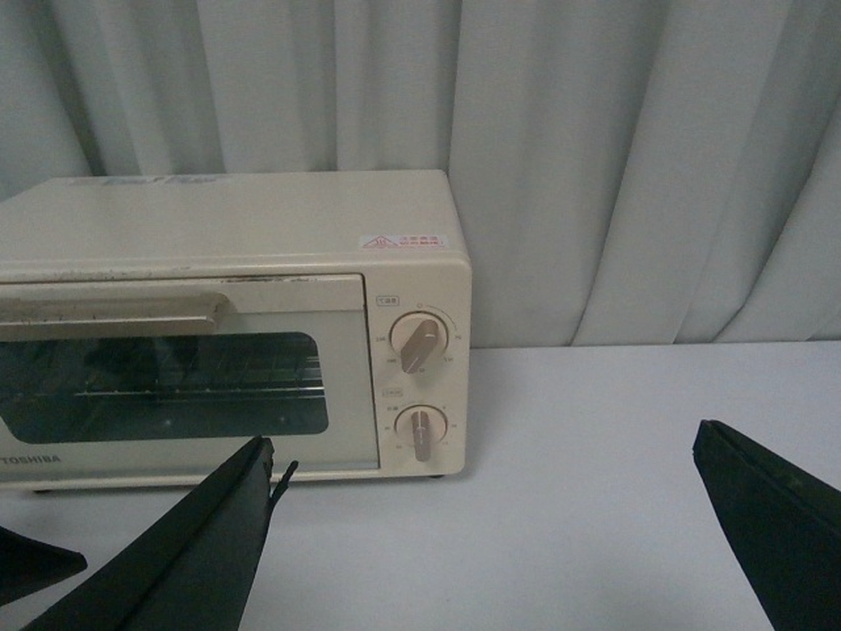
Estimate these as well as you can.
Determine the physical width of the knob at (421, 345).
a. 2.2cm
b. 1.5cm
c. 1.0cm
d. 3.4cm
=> d
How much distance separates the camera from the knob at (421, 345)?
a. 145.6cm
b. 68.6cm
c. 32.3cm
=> c
